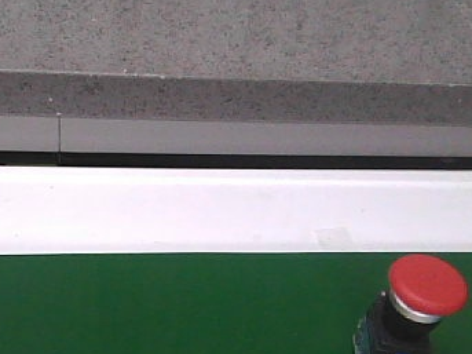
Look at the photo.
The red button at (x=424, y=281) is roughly 3.8 cm across.
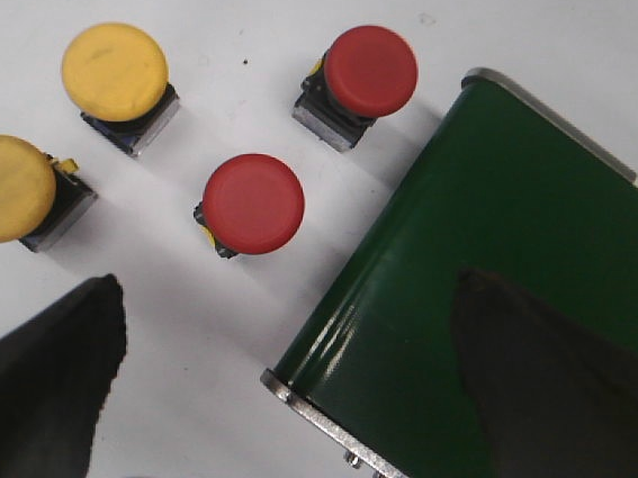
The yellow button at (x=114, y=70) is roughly 3.7 cm across.
